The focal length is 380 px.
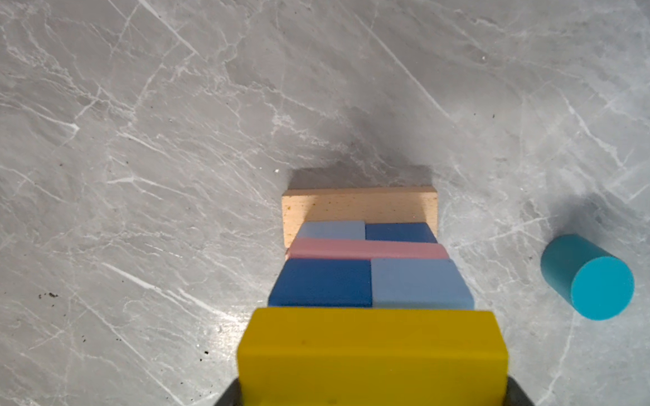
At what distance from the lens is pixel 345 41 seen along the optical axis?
17.7 centimetres

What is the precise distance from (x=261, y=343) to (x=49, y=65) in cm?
18.3

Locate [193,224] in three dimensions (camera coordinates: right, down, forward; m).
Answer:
(-0.066, 0.010, 0.206)

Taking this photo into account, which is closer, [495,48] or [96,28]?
[495,48]

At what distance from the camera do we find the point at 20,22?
0.634 feet

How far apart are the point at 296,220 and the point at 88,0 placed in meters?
0.136

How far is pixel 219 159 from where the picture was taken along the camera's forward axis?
0.197m

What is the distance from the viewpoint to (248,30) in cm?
18.2

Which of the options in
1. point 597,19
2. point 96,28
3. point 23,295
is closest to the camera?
point 597,19

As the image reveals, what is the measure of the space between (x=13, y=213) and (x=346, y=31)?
191mm

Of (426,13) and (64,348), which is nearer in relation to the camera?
(426,13)

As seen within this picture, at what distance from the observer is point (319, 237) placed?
15.6 cm

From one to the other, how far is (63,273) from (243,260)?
0.095 m

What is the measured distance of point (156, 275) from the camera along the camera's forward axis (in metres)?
0.215

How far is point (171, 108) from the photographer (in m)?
0.194

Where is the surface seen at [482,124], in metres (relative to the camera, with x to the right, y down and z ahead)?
(0.080, -0.037, 0.178)

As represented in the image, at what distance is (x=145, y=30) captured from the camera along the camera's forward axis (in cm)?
18.7

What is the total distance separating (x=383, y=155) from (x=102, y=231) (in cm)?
15.0

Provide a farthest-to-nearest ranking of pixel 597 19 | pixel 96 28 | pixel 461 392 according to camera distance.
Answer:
pixel 96 28 → pixel 597 19 → pixel 461 392

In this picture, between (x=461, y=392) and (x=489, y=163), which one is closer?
(x=461, y=392)

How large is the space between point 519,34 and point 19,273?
281mm

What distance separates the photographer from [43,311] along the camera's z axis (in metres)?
0.227

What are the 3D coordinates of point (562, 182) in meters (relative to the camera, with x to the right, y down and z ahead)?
(0.123, -0.010, 0.180)
